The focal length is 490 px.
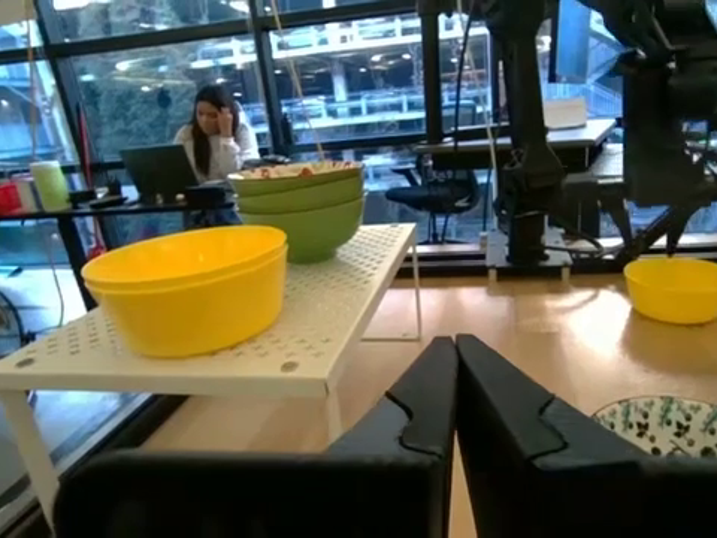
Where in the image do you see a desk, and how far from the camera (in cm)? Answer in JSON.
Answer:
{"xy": [163, 205], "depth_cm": 214.1}

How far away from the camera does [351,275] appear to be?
15.28 inches

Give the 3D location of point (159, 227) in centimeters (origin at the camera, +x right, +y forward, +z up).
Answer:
(-127.0, 322.9, 26.3)

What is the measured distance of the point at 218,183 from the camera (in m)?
2.26

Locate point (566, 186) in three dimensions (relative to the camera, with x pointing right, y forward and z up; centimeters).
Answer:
(30.1, 67.2, 12.0)

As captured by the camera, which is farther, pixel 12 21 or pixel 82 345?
pixel 12 21

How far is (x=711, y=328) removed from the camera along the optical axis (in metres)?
0.50

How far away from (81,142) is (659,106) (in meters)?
3.87

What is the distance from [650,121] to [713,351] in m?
0.24

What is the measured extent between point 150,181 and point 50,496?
219.4 cm

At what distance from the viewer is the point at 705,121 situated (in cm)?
42.1

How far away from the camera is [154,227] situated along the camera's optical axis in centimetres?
323.4

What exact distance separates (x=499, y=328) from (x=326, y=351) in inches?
13.96

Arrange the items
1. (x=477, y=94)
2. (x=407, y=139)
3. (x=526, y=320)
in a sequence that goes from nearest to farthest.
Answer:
1. (x=526, y=320)
2. (x=477, y=94)
3. (x=407, y=139)

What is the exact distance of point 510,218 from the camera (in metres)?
0.72

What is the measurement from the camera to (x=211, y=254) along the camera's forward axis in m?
0.36

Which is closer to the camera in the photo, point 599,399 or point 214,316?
point 214,316

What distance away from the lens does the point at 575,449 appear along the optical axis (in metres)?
0.06
